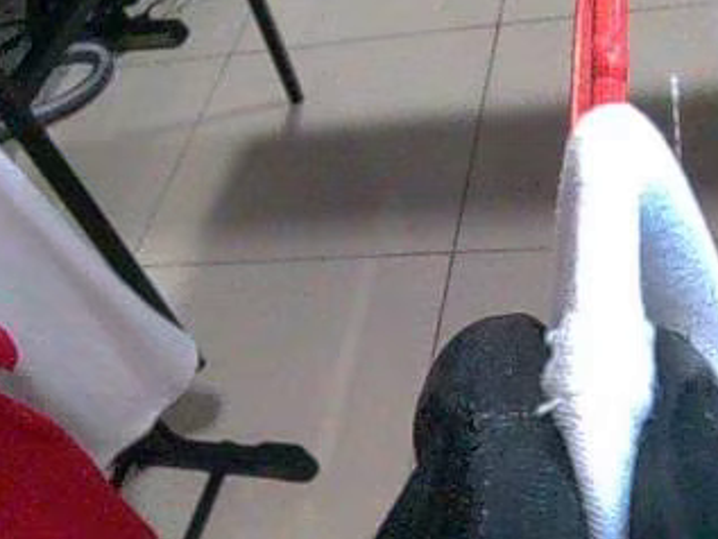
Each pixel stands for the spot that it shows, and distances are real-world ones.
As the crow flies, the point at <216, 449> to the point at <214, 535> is 106 millimeters.
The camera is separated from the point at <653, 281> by 91 millimeters.
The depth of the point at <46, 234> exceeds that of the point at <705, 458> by 799 millimeters.
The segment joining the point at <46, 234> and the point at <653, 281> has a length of 830 millimeters.
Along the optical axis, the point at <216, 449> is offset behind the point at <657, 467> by 1113 millimeters.
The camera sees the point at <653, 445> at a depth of 66 millimeters.
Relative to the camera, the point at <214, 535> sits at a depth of 1129 millimeters.
